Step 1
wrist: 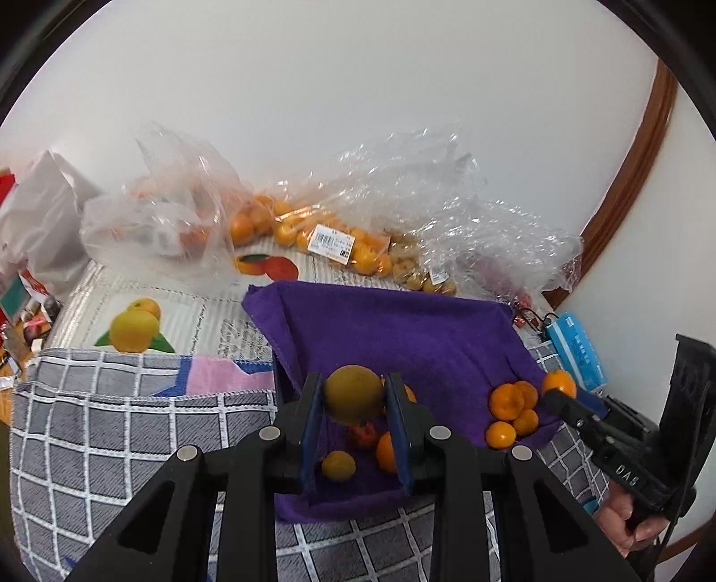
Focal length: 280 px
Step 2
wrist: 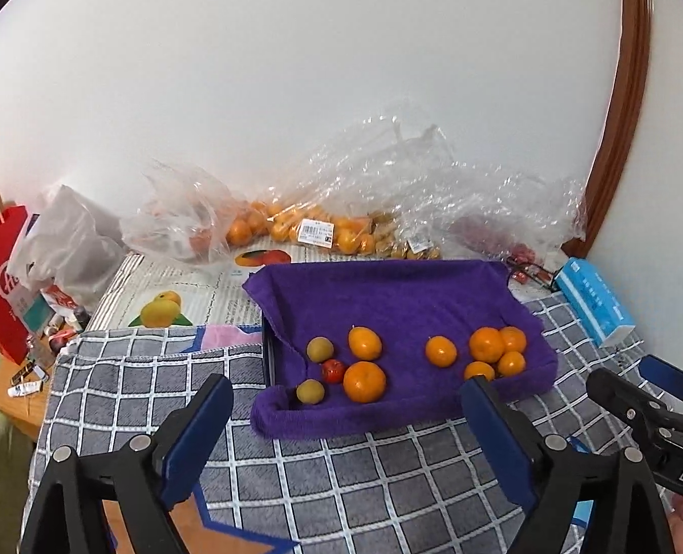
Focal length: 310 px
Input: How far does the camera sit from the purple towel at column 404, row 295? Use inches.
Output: About 16.3 in.
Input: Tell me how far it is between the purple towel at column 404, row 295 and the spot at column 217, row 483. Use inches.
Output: About 12.6 in.
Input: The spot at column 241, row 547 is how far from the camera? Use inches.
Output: About 6.4 in.
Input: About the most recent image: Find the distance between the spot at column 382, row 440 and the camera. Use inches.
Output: About 10.1 in.
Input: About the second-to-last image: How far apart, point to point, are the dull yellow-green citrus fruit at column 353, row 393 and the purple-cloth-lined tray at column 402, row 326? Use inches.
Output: About 8.8 in.
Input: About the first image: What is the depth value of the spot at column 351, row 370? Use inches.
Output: About 4.5 in.
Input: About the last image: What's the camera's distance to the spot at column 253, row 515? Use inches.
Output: About 7.3 in.
